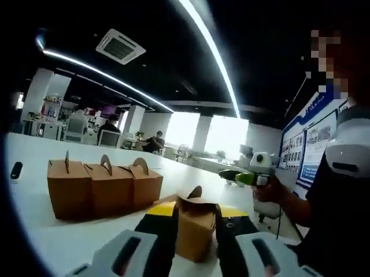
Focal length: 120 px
Please estimate how far the single brown paper box at 195,231 lies from pixel 112,59. Give it in feet. -> Just about 11.3 feet.
For this image, determine the depth of the single brown paper box at 195,231. Give it in feet. -> Its depth is about 0.4 feet.
Please tell me whether pixel 153,81 or pixel 265,151 is farther from the camera. -> It would be pixel 265,151.
Pixel 164,88 is less than 20 feet from camera, true? True or false? -> true
